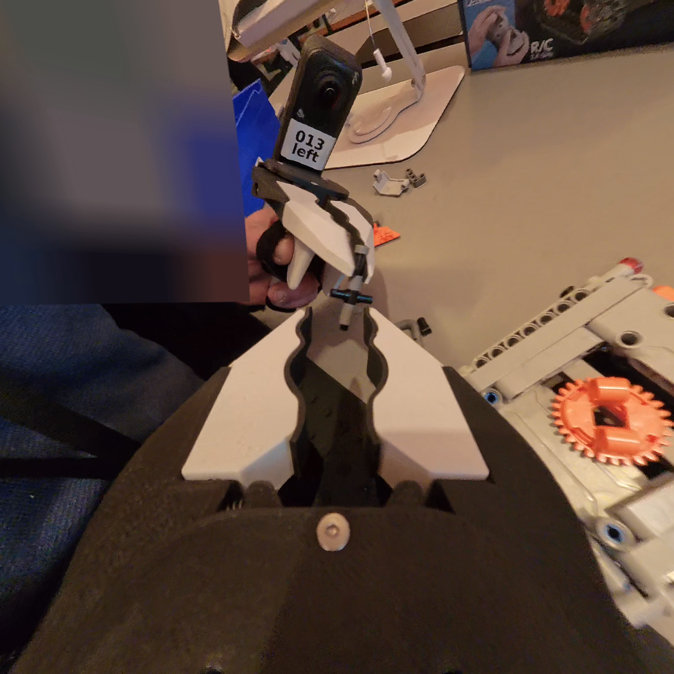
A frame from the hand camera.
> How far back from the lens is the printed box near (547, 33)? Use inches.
Around 11.5 in.
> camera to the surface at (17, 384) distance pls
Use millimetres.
About 189 mm.
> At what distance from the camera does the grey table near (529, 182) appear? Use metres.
It's roughly 0.263 m from the lens.
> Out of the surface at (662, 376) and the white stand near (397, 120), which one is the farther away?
The white stand near (397, 120) is further.
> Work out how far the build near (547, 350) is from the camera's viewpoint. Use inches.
Around 4.4 in.
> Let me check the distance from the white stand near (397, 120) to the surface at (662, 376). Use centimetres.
Approximately 45.1 cm.
